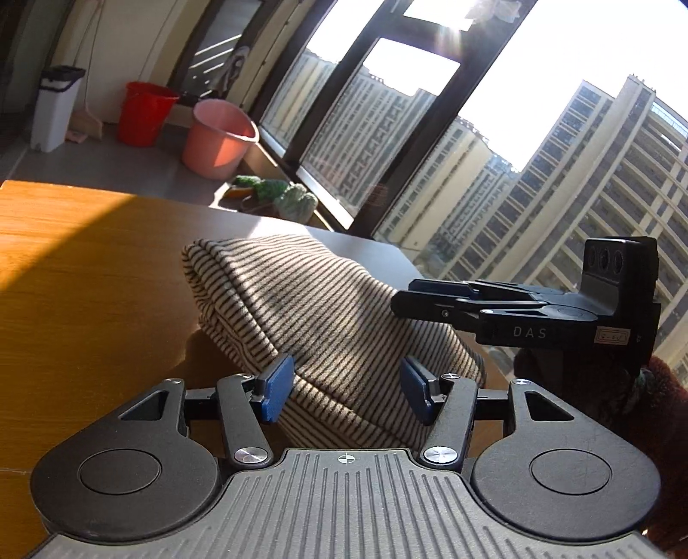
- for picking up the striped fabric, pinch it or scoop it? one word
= Pinch
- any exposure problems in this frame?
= Yes, the sky through the windows is blown out by bright sunlight.
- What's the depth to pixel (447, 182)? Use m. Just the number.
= 1.12
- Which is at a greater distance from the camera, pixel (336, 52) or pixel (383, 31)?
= pixel (336, 52)
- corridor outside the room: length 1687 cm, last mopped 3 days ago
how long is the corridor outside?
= 1687 cm
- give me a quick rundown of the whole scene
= A bundle of striped fabric sits on a table, with a gripper in the foreground and a second black gripper reaching in from the right. Behind it are some buckets and a bin on the floor by the windows. Tall apartment-style buildings are visible outside.
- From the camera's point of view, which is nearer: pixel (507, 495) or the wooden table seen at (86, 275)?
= pixel (507, 495)
